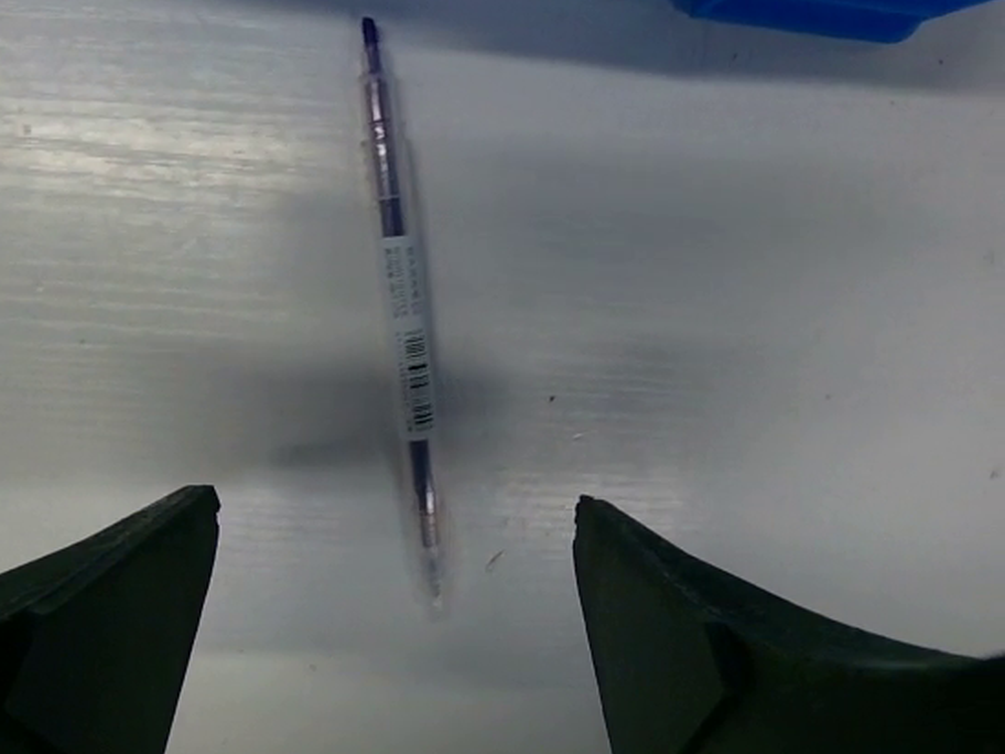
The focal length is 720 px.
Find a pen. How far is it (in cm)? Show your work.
Position in the image: (401, 249)
Endpoints: (372, 21), (442, 584)
Apparent size = √((442 - 372)² + (584 - 21)²) = 567 px
Actual size ≈ 13.7 cm
Distance = focal length × actual size / apparent size = 720 × 13.7 / 567 = 17.4 cm
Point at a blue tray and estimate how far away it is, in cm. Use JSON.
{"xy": [868, 11], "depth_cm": 14.7}
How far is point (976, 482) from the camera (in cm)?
20.3
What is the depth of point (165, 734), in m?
0.12
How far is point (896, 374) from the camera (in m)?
0.19
